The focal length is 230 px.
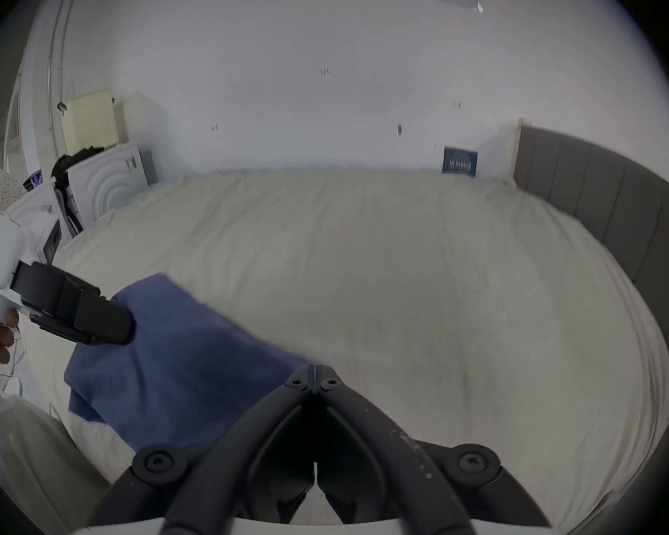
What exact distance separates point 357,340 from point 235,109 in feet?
4.151

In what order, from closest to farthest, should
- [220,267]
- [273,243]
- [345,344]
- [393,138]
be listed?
[345,344], [220,267], [273,243], [393,138]

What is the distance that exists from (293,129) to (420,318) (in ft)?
3.520

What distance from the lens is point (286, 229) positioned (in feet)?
1.431

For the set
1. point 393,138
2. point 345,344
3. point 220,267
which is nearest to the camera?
point 345,344

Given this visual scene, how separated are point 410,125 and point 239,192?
0.808 metres

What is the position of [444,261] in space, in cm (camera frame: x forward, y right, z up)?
(34.5, 18.0, 1.0)

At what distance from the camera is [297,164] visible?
42.37 inches

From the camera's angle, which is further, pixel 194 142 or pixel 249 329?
pixel 194 142

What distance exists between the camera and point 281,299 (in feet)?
0.958

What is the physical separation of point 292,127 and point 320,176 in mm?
439

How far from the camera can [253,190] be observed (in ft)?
2.197

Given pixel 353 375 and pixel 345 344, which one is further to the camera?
pixel 345 344

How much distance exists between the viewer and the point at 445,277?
316mm

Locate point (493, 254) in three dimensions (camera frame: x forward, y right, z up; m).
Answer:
(0.355, 0.295, 0.025)

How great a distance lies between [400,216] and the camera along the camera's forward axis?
472mm

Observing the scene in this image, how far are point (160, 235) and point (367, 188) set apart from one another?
58.4 centimetres

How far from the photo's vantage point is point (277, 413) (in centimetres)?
6.6

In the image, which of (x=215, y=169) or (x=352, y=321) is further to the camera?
(x=215, y=169)

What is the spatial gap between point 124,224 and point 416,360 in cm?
92.8

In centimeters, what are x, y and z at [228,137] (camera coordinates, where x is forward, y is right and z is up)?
(102.4, -57.3, 72.3)

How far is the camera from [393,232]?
41.9 centimetres

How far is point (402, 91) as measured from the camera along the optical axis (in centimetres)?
79.3
